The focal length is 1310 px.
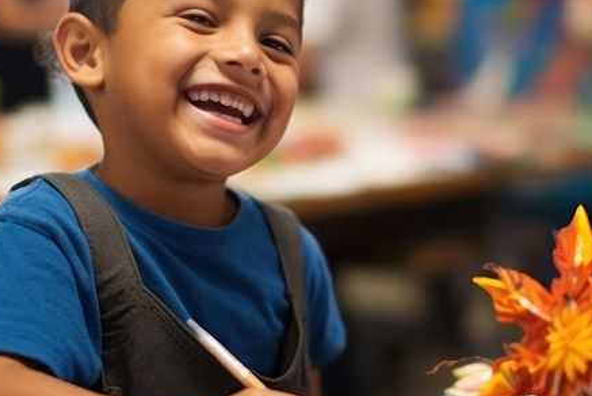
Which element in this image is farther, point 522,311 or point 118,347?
point 118,347

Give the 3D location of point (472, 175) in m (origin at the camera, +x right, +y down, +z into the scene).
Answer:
(0.51, -0.06, 3.76)

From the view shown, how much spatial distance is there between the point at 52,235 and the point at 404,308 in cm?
304

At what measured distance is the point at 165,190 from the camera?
4.67ft

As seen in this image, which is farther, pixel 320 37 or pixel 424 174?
pixel 320 37

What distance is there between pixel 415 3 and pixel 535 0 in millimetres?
929

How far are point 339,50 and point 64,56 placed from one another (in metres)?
3.64

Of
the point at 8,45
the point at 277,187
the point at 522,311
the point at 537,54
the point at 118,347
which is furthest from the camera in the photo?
the point at 537,54

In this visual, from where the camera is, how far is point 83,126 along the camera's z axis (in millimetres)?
4056

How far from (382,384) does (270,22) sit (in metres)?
3.31

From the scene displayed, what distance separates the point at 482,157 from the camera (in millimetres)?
3936

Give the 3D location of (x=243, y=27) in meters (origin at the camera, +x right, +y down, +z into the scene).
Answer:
(-0.05, -0.18, 1.37)

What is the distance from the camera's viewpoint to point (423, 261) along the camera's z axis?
3956 mm

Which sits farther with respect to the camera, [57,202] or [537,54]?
[537,54]

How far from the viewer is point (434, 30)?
7.11m

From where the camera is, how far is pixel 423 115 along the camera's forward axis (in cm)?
490

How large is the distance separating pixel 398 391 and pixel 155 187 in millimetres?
3206

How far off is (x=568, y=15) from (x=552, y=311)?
17.6ft

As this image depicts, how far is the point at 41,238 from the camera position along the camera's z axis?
1.26 m

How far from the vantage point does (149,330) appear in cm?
132

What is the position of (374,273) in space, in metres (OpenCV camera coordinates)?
(0.25, 0.24, 4.14)

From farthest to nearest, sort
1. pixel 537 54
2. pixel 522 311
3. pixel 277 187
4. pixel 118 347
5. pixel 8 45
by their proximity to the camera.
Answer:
pixel 537 54 → pixel 8 45 → pixel 277 187 → pixel 118 347 → pixel 522 311

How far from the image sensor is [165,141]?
136cm
